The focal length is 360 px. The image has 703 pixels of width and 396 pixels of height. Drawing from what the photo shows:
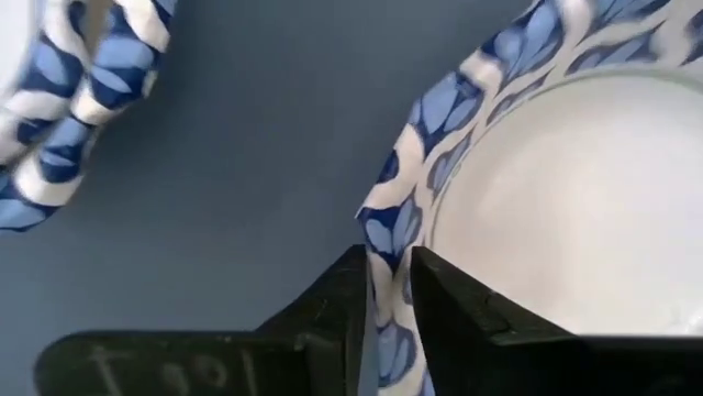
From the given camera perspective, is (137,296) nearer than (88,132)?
No

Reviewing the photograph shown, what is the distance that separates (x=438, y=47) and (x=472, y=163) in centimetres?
4.4

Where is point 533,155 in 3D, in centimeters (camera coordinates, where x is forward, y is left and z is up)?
(13.7, -7.0, 1.7)

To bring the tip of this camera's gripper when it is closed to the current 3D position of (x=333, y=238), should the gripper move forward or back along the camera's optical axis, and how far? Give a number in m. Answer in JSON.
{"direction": "forward", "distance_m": 0.031}

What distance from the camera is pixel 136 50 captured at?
0.093 meters

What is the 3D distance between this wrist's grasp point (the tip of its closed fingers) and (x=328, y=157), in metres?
0.047

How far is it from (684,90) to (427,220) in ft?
0.367

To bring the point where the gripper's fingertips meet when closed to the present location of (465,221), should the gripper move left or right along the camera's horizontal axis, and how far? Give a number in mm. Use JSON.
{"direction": "right", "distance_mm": 33}

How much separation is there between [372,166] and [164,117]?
81 mm

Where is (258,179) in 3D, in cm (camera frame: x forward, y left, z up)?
(13.6, 3.6, 0.8)

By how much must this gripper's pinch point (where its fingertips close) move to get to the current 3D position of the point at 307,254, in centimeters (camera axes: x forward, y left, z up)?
(3.1, 2.8, -0.3)

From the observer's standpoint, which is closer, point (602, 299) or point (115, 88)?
point (115, 88)

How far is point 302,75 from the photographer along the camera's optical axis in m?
0.131

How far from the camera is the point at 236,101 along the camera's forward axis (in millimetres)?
132

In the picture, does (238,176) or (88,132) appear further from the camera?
(238,176)

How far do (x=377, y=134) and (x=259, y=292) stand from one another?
77 mm

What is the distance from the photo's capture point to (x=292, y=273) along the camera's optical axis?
0.465 ft

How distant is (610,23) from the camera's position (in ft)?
0.358

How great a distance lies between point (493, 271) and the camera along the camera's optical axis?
13.9cm

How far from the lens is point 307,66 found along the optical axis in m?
0.130

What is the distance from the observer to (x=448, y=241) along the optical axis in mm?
135

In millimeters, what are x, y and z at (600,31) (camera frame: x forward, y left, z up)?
(110, -78, 53)

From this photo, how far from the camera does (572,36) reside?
0.107m

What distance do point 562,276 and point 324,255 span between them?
9.7 centimetres

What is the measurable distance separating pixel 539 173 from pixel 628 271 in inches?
2.25
